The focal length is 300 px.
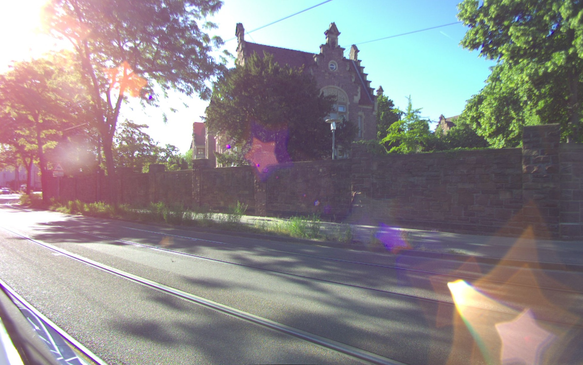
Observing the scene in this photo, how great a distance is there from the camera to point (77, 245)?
804 cm

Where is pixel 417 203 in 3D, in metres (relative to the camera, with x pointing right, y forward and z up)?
(4.04, 9.35, -0.66)

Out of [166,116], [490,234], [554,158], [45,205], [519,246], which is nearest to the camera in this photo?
[519,246]

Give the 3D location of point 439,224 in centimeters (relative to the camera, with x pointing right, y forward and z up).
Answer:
(449, 889, -122)

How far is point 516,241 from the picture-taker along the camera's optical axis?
7308 mm

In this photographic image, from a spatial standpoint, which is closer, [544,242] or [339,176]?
[544,242]

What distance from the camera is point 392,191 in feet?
32.3

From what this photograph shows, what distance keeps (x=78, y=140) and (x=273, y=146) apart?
29128 mm

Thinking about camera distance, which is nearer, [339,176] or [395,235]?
[395,235]

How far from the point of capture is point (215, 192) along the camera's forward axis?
50.8ft

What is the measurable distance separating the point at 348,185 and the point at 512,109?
30.6 ft

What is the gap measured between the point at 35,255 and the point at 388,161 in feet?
32.1

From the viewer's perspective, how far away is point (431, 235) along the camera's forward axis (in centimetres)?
737

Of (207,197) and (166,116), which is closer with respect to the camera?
(207,197)

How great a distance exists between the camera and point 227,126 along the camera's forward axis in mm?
20662

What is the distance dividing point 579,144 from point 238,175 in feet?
38.5

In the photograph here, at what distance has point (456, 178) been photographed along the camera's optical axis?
8.71m

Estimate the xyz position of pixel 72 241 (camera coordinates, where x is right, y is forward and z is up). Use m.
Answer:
(-6.31, 8.90, -1.70)

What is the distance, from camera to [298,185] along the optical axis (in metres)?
12.2

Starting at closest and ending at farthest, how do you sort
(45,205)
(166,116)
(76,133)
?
(166,116) → (45,205) → (76,133)

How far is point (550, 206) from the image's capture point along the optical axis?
735 centimetres

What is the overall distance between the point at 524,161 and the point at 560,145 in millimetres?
762

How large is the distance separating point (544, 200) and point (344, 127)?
42.9 ft
